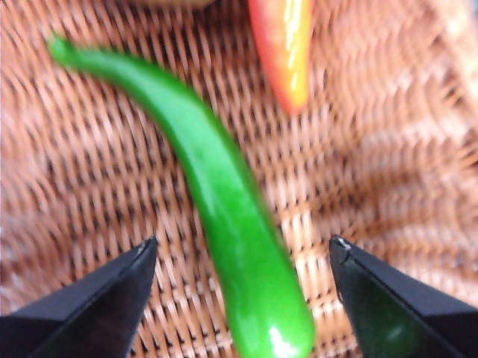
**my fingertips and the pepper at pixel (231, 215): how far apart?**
About 1.4 centimetres from the pepper at pixel (231, 215).

